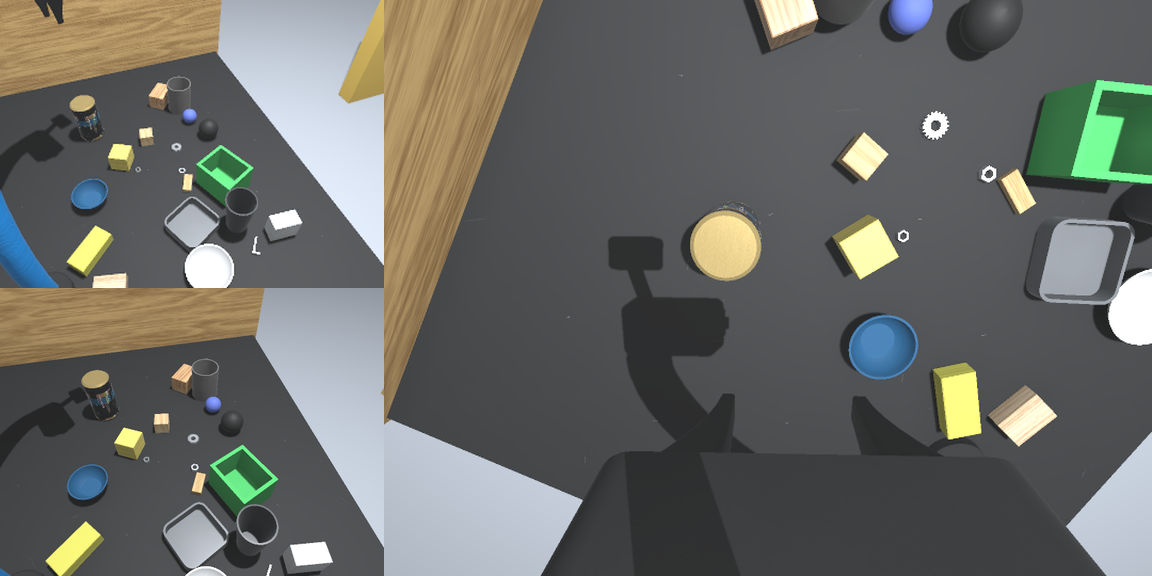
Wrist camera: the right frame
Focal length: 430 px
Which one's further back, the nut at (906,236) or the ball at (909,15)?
the nut
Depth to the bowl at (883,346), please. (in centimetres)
55.2 cm
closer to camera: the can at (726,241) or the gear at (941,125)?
the can
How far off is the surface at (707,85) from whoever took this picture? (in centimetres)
46.8 cm
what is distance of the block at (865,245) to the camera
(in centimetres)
47.0 cm
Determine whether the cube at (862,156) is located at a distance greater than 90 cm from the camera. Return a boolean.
false
